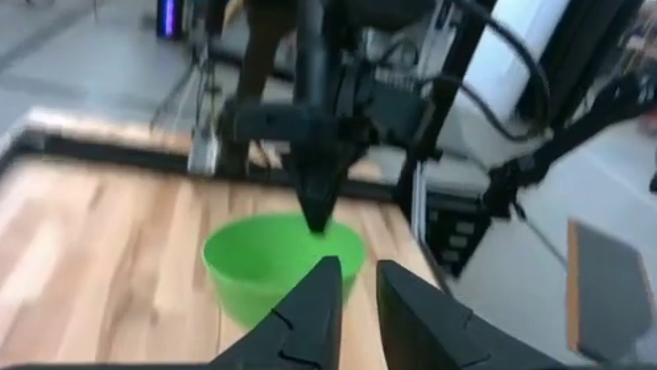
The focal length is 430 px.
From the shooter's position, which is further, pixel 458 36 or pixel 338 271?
pixel 458 36

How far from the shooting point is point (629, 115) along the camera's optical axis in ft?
1.897

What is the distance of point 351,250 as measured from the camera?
1.047 ft

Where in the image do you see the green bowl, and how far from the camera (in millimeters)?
(277, 262), 314 millimeters

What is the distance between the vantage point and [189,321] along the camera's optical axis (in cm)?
40.8

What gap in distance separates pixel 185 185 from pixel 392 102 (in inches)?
13.44

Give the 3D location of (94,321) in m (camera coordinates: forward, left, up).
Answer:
(0.376, 0.212, -0.124)

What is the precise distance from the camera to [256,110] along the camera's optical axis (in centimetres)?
25.7

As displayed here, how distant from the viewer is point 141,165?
1.737 ft

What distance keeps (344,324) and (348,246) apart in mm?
188

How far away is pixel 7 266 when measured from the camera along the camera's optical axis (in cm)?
38.8

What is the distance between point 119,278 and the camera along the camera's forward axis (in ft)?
1.365

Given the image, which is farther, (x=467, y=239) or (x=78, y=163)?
(x=467, y=239)

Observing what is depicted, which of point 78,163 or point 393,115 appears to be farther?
point 78,163

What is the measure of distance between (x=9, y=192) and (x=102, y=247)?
0.120 m

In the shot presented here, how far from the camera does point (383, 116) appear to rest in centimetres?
29.3

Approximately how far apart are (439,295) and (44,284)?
1.392 feet

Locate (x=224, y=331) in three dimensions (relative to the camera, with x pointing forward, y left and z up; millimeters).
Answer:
(415, 103, -144)
